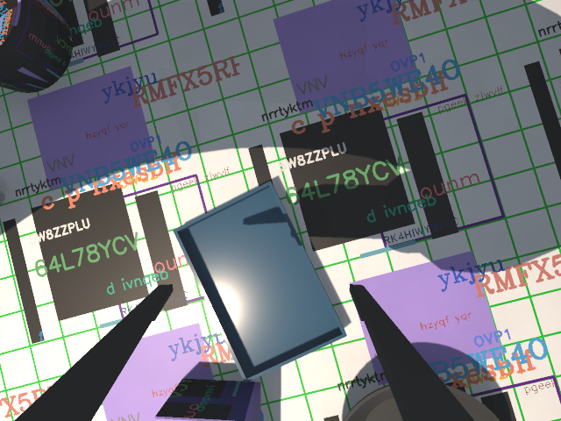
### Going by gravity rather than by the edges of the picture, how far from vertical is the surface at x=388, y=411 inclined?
90 degrees

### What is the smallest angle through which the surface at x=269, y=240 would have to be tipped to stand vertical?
90 degrees

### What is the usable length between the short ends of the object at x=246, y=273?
12 cm

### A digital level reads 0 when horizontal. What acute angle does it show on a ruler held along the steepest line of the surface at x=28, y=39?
89 degrees

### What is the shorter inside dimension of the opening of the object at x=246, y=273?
8 cm

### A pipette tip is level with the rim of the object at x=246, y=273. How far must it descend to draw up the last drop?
1 cm

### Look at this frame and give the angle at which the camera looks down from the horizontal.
86 degrees

